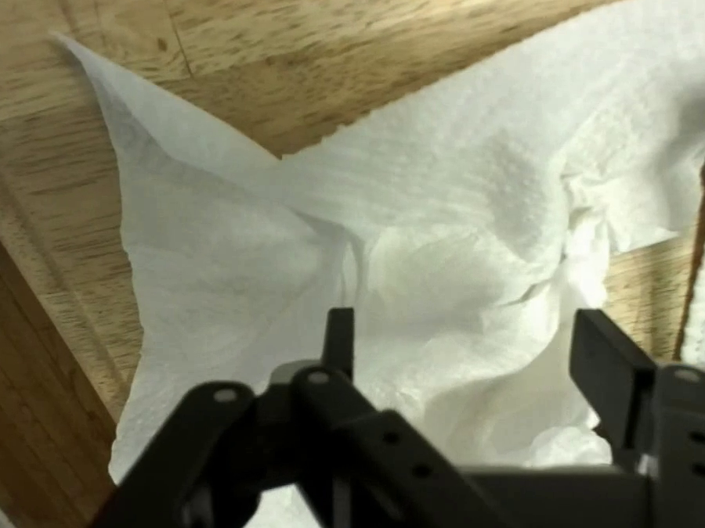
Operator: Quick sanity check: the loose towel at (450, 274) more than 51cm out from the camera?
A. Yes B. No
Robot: B.
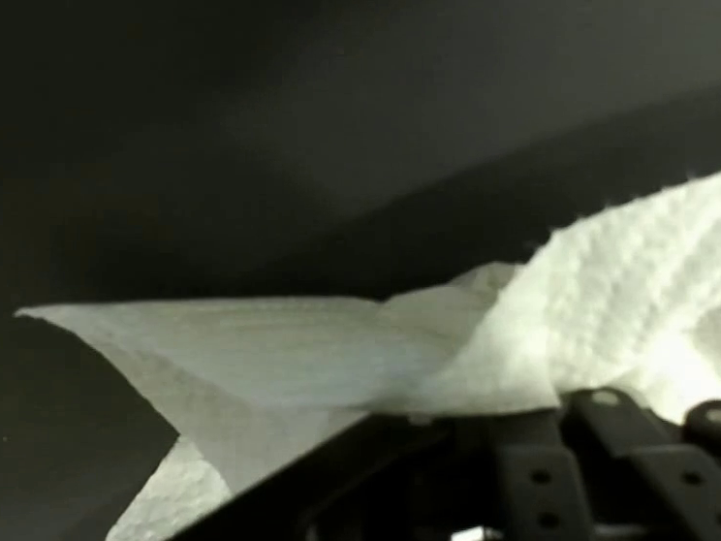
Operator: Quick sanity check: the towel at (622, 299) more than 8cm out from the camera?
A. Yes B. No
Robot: A.
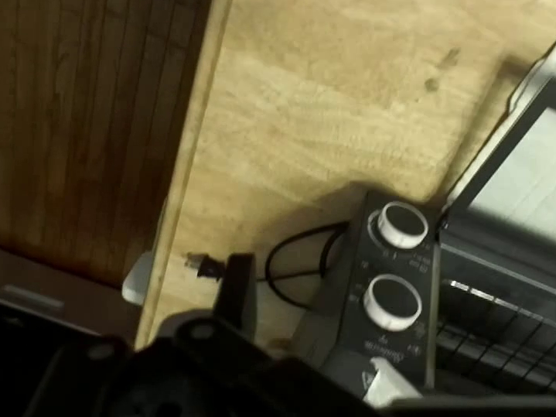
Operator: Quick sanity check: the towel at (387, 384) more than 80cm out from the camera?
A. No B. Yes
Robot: A.
